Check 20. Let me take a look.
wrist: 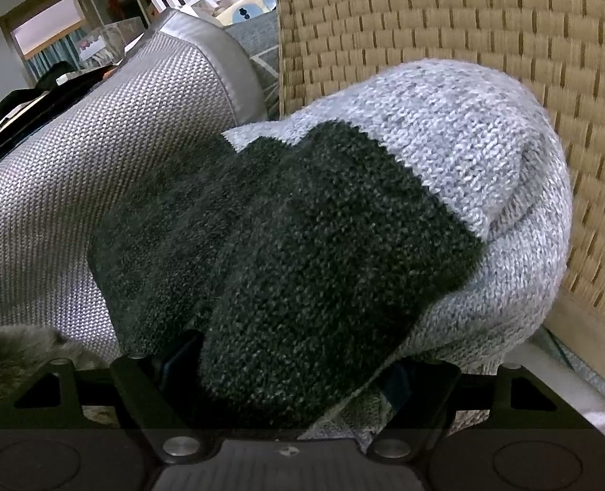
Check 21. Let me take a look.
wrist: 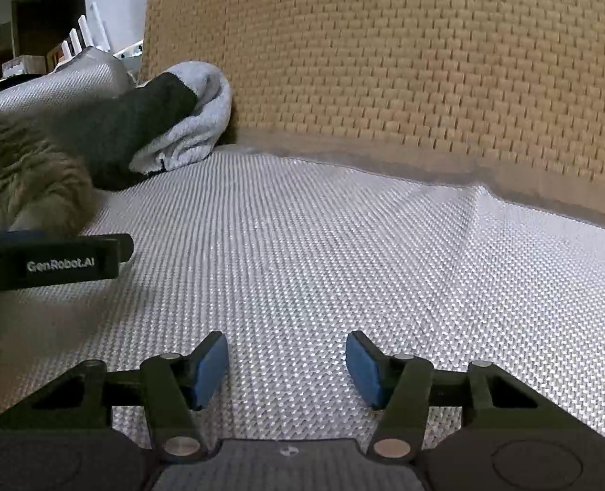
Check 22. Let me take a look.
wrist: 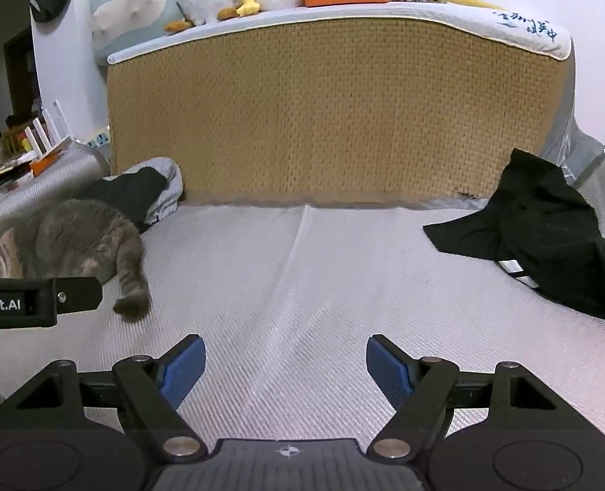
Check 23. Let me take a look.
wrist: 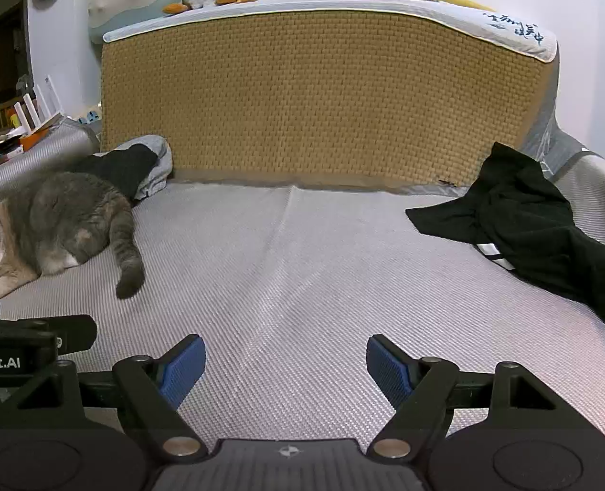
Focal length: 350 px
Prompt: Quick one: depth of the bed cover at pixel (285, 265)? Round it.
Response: 55 cm

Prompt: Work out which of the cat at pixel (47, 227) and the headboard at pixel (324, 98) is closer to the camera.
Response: the cat

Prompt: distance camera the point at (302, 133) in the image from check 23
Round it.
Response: 79 cm

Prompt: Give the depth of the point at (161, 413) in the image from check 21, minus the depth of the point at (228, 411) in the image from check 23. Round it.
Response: -27 cm

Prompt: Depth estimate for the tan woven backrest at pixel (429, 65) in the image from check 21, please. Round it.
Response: 31 cm

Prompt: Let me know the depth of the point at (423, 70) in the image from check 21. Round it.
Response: 32 cm

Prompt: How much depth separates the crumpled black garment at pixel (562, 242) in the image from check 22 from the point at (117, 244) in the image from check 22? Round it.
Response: 13 cm

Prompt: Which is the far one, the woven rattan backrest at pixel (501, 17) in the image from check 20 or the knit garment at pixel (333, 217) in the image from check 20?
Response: the woven rattan backrest

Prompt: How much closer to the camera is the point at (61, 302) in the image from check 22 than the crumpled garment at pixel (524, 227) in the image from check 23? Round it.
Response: 38 cm

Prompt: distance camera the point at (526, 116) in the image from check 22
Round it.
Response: 62 cm

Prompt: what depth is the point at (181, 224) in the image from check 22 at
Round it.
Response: 76 cm

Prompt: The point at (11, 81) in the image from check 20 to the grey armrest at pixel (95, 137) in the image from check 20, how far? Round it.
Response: 355 cm

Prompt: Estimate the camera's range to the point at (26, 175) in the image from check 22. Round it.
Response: 75 cm

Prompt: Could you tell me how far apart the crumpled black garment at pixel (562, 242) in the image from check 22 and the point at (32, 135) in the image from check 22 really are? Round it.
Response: 146 cm

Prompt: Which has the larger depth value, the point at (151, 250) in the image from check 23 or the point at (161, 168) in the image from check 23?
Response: the point at (161, 168) in the image from check 23

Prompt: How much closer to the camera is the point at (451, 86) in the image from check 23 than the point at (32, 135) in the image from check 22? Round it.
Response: 23 cm

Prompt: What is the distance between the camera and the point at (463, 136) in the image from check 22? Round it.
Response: 68 cm

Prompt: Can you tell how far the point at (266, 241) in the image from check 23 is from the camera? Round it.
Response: 61 cm

